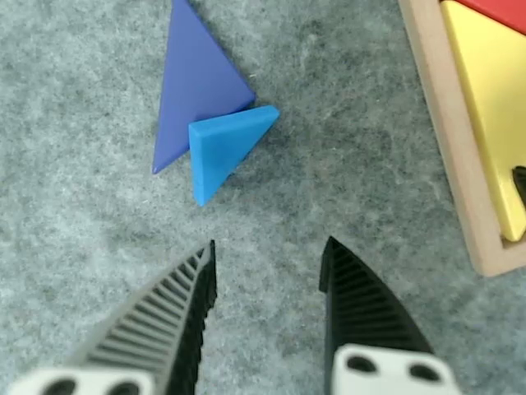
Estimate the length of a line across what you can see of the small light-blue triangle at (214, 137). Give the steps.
Physical size ≈ 2.3 cm
Edges: (196, 122), (241, 160)
Size in the image = √((241 - 196)² + (160 - 122)²) = 59 px
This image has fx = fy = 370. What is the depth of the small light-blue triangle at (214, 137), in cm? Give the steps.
Distance = focal length × physical size / size in the image = 370 × 2.3 / 59 = 14.4 cm
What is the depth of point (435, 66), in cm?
13.8
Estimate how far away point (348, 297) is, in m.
0.099
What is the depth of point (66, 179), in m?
0.152
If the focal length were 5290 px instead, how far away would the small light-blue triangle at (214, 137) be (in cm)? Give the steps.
Distance = focal length × physical size / size in the image = 5290 × 2.3 / 59 = 206.2 cm
